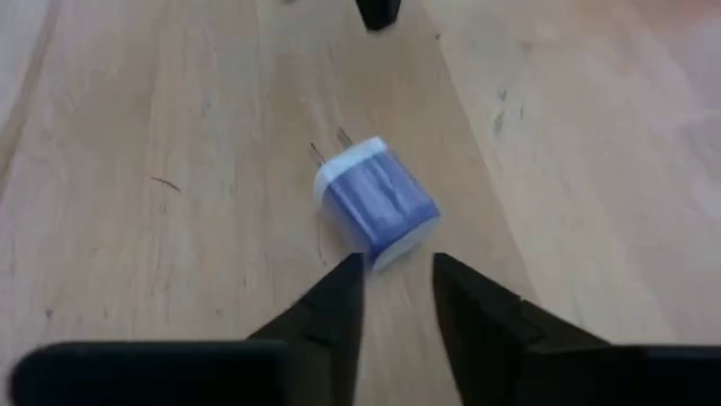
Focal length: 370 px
What left-right and up-down translation of the end effector aligns it with the metal prong near 344,139, leaving depth alone? [inches]
left: 1, then up: 1
